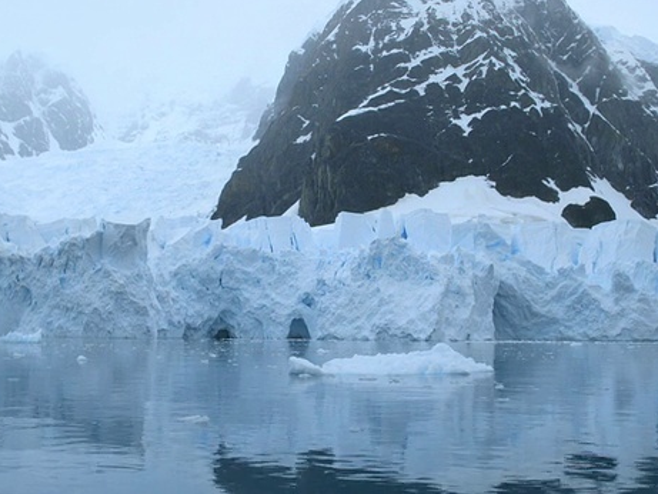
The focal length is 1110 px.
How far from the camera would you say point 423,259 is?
3381 cm

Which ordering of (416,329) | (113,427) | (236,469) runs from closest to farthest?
(236,469) < (113,427) < (416,329)

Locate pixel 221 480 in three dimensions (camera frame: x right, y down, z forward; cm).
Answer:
(-82, 178, 841)

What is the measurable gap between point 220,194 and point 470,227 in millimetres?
39937

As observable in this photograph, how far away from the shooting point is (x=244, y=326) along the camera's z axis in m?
36.1

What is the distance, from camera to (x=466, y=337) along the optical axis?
112 ft

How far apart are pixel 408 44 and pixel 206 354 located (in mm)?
54845

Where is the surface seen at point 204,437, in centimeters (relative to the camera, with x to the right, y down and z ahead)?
(-120, 184, 1063)

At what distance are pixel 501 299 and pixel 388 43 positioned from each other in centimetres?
4451

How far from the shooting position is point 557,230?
135ft

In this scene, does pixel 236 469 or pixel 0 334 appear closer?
pixel 236 469

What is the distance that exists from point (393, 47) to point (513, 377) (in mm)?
61133

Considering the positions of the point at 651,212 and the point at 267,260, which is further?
the point at 651,212

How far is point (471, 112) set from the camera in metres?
75.5

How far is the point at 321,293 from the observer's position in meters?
35.4

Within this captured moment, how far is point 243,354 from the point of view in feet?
84.9

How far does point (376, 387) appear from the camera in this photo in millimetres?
16486

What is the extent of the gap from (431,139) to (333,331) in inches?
1582

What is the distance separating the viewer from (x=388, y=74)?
254 feet

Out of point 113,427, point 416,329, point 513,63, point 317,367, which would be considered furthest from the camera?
point 513,63

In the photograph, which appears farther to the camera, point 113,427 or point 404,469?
point 113,427

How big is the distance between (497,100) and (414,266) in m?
43.6

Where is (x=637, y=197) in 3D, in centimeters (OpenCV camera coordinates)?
(2126, -340, 7724)
